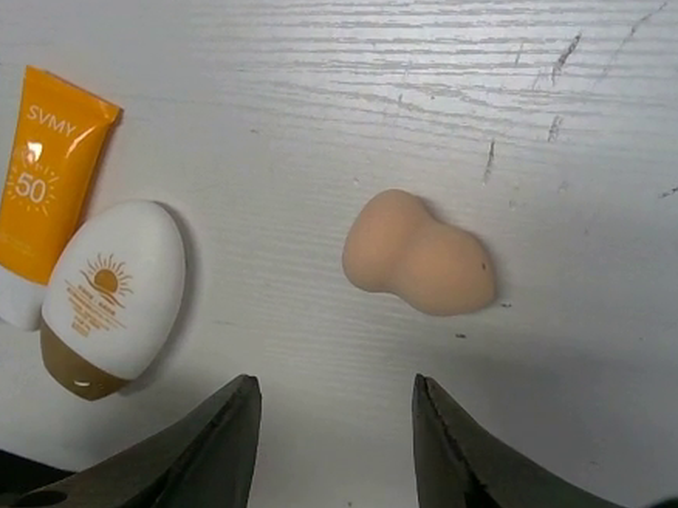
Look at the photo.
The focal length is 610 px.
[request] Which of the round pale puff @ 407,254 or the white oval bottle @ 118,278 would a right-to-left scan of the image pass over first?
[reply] The round pale puff
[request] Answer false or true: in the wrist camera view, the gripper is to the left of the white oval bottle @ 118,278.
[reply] False
